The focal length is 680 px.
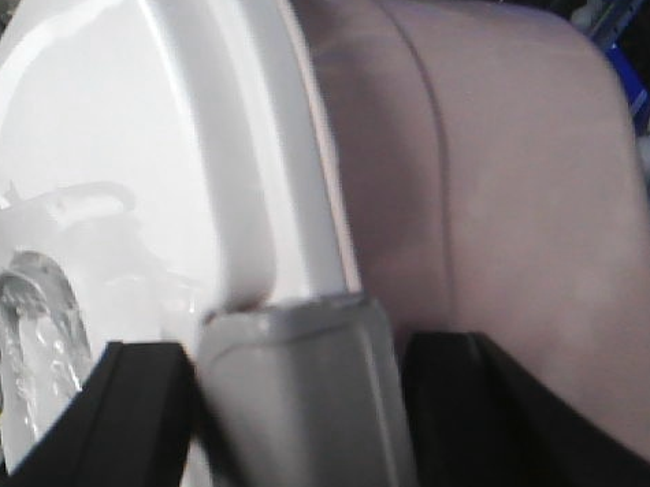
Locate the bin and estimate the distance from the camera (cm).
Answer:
[493, 194], 13.6 cm

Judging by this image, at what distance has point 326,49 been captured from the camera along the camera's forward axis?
121mm

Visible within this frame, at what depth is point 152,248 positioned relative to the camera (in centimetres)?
12.1

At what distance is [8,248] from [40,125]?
48 mm

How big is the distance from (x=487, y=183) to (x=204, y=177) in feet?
0.197

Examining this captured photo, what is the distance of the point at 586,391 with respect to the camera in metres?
0.144

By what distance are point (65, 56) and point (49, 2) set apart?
13 millimetres

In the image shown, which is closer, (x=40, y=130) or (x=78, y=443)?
(x=78, y=443)

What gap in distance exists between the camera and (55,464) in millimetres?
79

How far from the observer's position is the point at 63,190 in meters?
0.148

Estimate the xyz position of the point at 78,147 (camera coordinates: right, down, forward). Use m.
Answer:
(-0.051, -0.020, 0.138)

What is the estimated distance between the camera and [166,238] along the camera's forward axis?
11.7 centimetres

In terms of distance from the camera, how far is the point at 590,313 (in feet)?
0.478

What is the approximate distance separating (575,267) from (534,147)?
26mm

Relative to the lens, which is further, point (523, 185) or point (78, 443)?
point (523, 185)

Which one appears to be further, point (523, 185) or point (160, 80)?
point (523, 185)

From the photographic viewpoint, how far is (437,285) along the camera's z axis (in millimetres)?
127

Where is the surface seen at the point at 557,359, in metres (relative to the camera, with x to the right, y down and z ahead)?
(0.046, 0.023, 0.140)
